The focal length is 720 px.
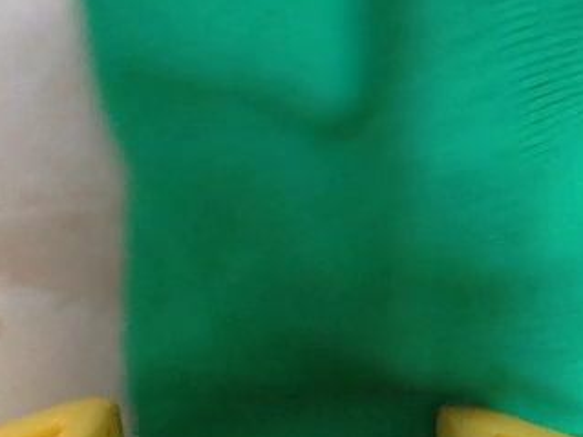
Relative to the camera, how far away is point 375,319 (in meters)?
0.10

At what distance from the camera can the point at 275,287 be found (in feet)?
0.32

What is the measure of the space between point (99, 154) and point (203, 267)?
0.91 inches

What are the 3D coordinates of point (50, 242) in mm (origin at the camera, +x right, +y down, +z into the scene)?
(-34, 3, 101)

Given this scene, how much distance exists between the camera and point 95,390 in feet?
0.34

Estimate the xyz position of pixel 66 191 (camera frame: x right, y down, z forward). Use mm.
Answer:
(-32, -4, 102)

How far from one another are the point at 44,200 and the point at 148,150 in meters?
0.02

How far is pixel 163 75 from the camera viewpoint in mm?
96

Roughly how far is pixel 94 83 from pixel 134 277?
0.092 feet

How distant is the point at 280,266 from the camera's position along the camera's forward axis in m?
0.10

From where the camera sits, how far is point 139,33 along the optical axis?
95 mm

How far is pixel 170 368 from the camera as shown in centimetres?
10.0

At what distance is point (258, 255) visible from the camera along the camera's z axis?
0.319 feet

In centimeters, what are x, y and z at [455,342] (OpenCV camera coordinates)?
(2.2, 1.7, 9.9)

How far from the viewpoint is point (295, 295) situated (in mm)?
98

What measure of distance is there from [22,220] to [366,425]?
2.17 inches

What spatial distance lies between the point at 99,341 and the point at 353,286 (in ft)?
0.12

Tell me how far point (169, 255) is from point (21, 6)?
0.04 metres
